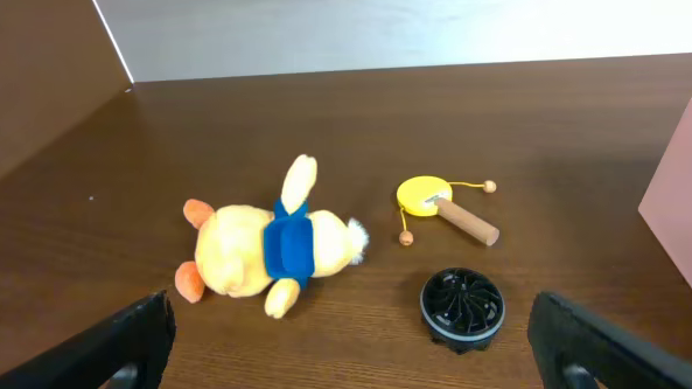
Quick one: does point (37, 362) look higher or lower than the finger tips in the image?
Lower.
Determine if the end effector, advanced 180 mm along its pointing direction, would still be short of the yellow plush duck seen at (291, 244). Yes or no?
No.
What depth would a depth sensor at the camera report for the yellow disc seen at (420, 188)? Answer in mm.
347 mm.
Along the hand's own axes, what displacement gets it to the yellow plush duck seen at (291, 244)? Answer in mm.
43 mm to the left, then 83 mm down, then 145 mm forward.
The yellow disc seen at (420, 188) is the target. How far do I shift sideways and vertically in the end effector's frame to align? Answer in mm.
61 mm to the right, then 88 mm down.
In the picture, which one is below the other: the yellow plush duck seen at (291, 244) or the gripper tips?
The gripper tips.
